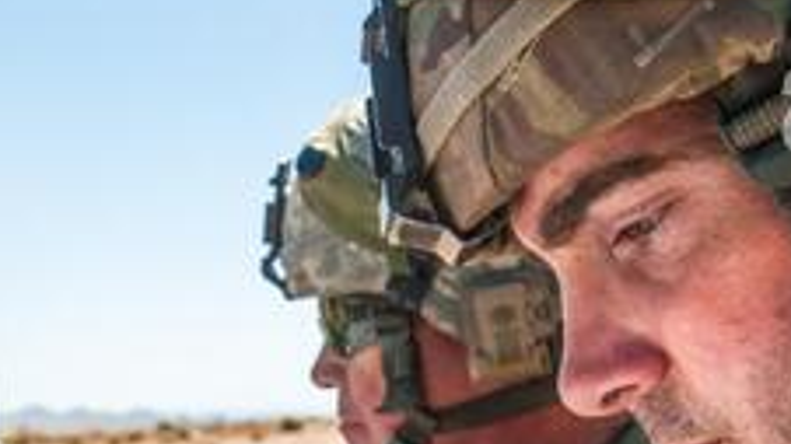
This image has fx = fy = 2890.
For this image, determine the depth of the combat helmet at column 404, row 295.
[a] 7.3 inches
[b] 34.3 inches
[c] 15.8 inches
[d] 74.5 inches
d
